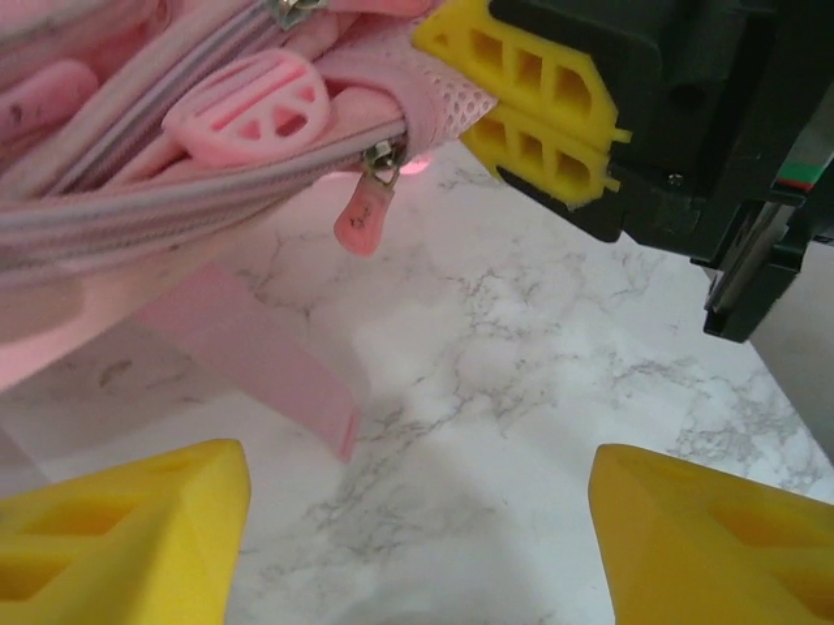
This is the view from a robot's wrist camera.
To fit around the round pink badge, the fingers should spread 33 mm.
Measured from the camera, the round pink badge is 102 mm away.
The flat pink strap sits 244 mm from the camera.
